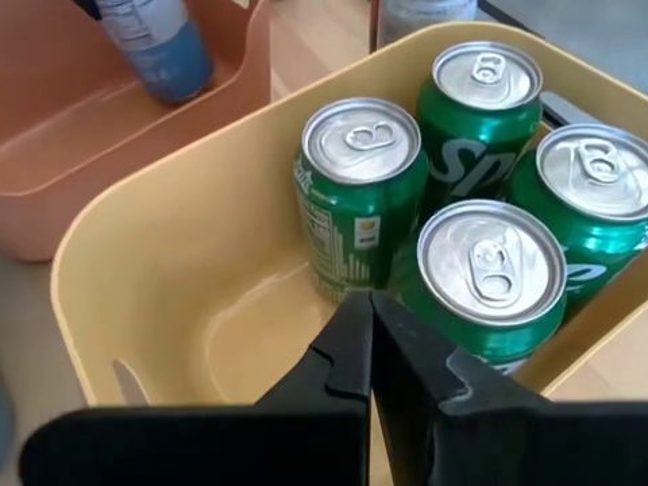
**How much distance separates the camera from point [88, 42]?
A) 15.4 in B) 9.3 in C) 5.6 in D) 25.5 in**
A)

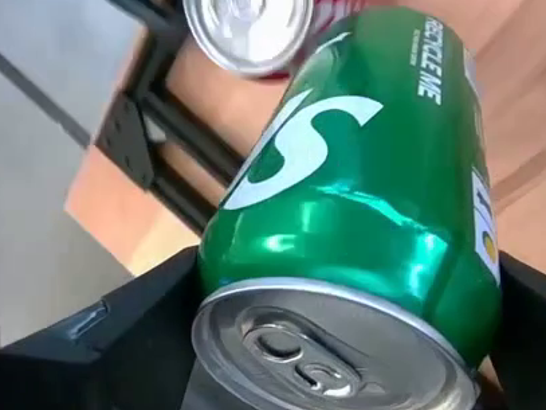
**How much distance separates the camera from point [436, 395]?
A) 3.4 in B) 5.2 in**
A)

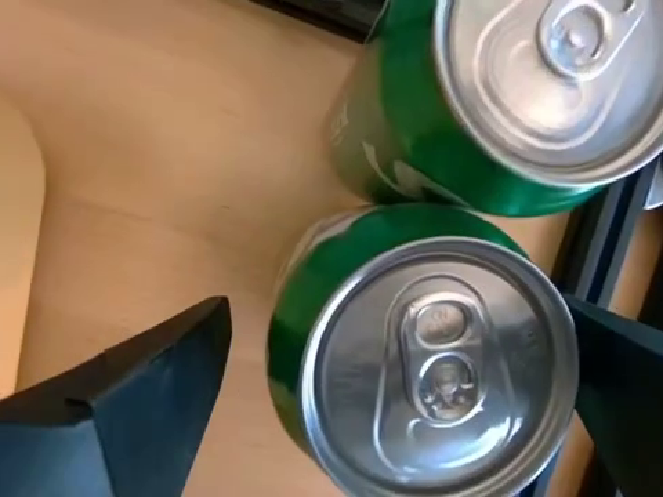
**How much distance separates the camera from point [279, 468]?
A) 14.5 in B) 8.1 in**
B)

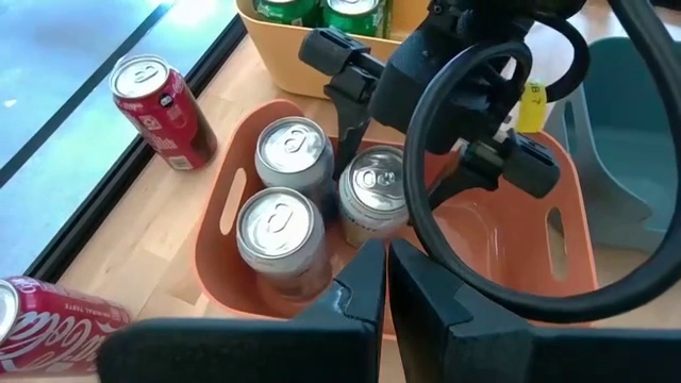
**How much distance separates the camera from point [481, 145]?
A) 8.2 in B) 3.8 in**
A)

